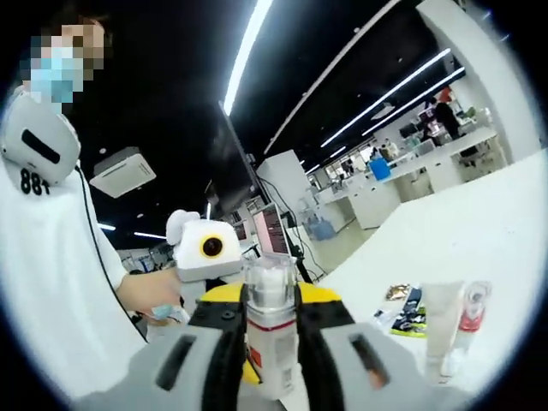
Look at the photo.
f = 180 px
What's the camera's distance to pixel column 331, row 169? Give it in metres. 5.239 metres, roughly.
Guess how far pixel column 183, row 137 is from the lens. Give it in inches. It's roughly 96.4 inches from the lens.
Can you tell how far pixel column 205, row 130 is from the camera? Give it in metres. Depth: 2.551 metres.
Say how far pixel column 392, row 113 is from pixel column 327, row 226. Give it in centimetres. The distance is about 423.2 centimetres.
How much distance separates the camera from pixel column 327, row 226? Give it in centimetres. Estimated at 359.2 centimetres.
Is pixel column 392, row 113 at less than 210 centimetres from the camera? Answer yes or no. No.
